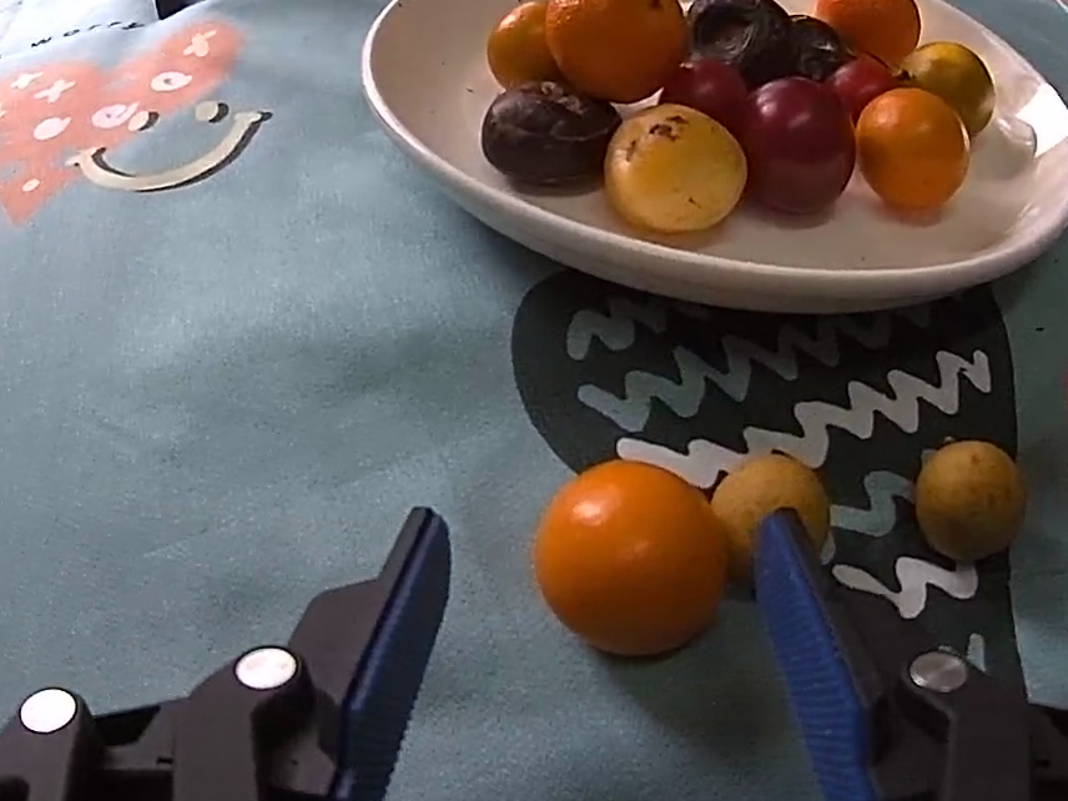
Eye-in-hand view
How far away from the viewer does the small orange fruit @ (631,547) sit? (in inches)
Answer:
The small orange fruit @ (631,547) sits about 5.0 inches away.
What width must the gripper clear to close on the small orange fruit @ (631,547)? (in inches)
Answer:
I'd say 1.4 inches.
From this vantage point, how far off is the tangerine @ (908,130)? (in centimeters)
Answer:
Somewhere near 21.3 centimeters.
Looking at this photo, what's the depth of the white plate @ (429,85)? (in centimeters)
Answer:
The camera is 25.9 centimeters from the white plate @ (429,85).
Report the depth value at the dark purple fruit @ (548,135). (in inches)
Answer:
Estimated at 8.4 inches.
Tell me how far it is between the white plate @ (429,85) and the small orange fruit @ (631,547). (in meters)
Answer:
Estimated: 0.192 meters.
